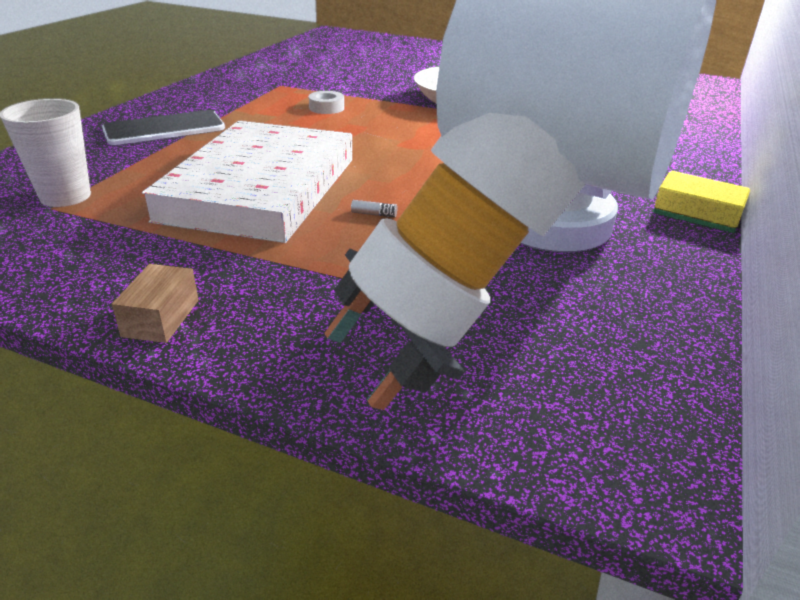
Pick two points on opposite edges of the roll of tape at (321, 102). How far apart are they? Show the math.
Real span: about 5.2 cm
Edge pixels: (309, 102), (343, 102)
Span in pixels = 343 - 309 = 34 px
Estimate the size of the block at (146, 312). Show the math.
Real span: about 7.2 cm
Edge pixels: (128, 337), (180, 268)
Span in pixels = sqrt((180 - 128)^2 + (337 - 268)^2) = 86 px
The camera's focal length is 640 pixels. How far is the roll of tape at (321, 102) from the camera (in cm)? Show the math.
Depth = focal length * real span / span in pixels = 640 * 5.2 / 34 = 97.9 cm
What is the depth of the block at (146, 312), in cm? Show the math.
Depth = focal length * real span / span in pixels = 640 * 7.2 / 86 = 53.6 cm
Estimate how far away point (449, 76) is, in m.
0.306
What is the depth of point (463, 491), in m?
0.412
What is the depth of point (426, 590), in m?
1.312
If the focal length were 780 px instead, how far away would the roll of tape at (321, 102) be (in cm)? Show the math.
Depth = focal length * real span / span in pixels = 780 * 5.2 / 34 = 119.3 cm
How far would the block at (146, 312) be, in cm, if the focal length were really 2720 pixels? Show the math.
Depth = focal length * real span / span in pixels = 2720 * 7.2 / 86 = 227.7 cm
